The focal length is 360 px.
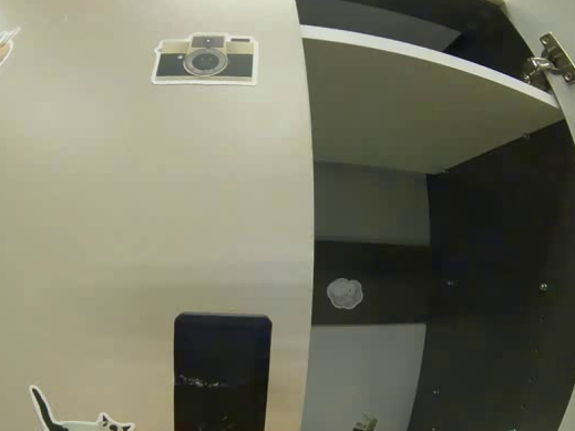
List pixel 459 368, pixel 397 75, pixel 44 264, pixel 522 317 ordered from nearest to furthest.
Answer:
pixel 44 264 < pixel 397 75 < pixel 522 317 < pixel 459 368

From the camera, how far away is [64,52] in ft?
0.49

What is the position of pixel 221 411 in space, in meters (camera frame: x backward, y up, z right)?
(-0.093, -0.069, -0.019)

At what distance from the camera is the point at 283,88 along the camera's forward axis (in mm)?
162

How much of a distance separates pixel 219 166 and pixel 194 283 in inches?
2.23

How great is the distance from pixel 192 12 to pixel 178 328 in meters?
0.18

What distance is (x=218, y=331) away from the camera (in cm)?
9.7

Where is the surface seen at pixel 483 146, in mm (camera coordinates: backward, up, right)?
(-332, 91, 211)

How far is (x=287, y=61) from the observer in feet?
0.55

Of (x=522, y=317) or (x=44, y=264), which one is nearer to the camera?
(x=44, y=264)

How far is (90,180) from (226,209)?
6.2 cm

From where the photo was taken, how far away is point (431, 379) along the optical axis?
16.29 inches

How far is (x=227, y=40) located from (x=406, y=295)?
42.3 cm

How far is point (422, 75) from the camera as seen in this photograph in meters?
0.22

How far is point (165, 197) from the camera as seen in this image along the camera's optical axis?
141 mm

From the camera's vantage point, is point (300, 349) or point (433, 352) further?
point (433, 352)

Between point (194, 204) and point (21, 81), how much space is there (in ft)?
0.43

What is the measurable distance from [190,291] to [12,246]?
0.285 feet

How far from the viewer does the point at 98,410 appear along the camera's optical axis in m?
0.12

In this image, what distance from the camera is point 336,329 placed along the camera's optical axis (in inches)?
17.43

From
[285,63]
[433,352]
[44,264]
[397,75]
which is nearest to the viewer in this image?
[44,264]

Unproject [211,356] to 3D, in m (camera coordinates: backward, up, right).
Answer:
(-0.095, -0.047, -0.022)

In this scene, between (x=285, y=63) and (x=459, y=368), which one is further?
(x=459, y=368)
